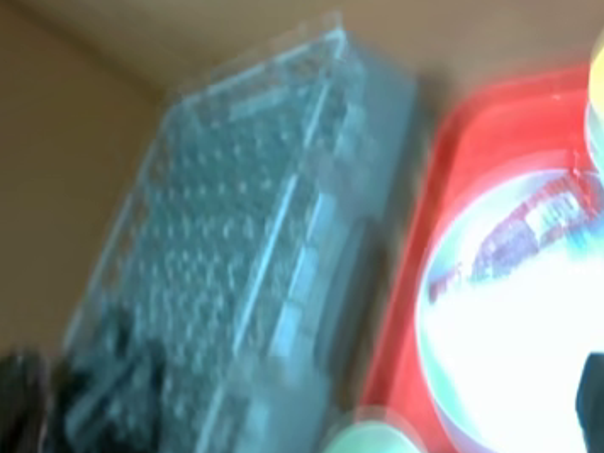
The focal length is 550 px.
### Which way is the red tray seen at x=516, y=121 from the fingertips, left or right, and how far?
17.2 cm to the right

### how far forward along the gripper's pointing direction is the red tray seen at x=516, y=121 relative to the finger tips
37.8 cm

